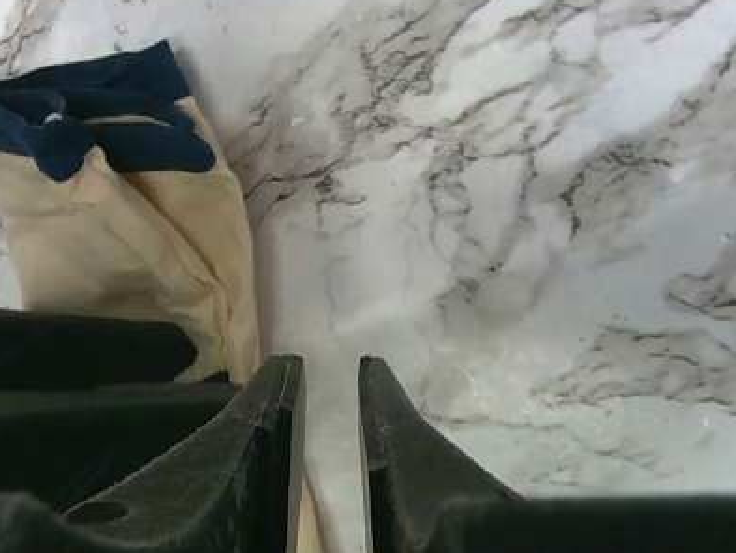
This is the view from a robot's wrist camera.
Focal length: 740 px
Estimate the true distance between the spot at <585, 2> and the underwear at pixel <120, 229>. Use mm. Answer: 122 millimeters
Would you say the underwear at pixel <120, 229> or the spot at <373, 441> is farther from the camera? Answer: the underwear at pixel <120, 229>
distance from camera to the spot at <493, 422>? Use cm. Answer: 19.3 centimeters
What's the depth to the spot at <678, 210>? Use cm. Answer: 16.2 centimeters
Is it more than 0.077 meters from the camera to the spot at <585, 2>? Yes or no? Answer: yes
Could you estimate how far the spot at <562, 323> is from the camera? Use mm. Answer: 179 millimeters
